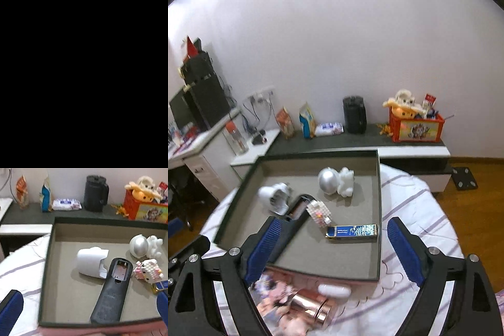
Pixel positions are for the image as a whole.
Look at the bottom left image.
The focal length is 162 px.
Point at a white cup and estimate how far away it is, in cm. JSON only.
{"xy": [91, 262], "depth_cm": 27.3}
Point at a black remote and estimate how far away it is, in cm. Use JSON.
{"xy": [112, 290], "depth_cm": 26.3}
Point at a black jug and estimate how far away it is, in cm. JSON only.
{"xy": [95, 193], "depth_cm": 98.1}
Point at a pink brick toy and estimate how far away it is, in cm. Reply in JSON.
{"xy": [147, 270], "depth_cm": 27.4}
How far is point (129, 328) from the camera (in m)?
0.194
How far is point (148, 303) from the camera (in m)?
0.263
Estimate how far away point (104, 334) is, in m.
0.199
